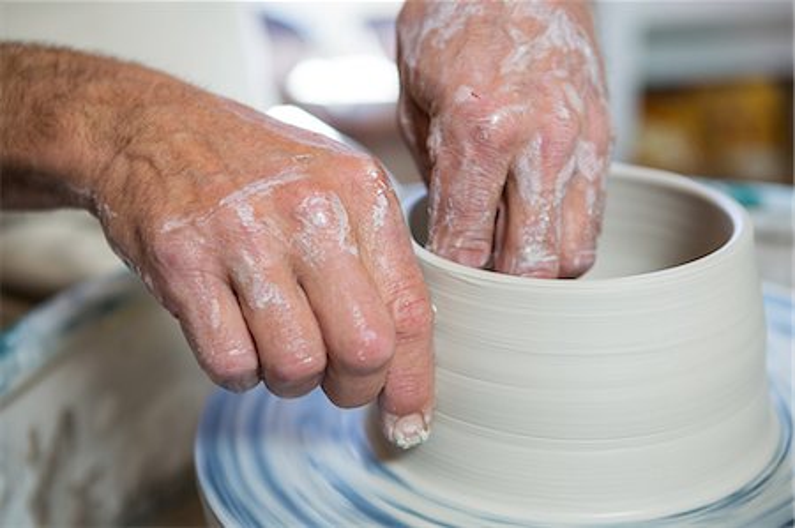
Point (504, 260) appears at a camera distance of 56.6 cm.
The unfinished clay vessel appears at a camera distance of 52.3 cm.
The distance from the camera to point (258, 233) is 49.4 cm.
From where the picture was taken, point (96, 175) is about 54.4 cm away.
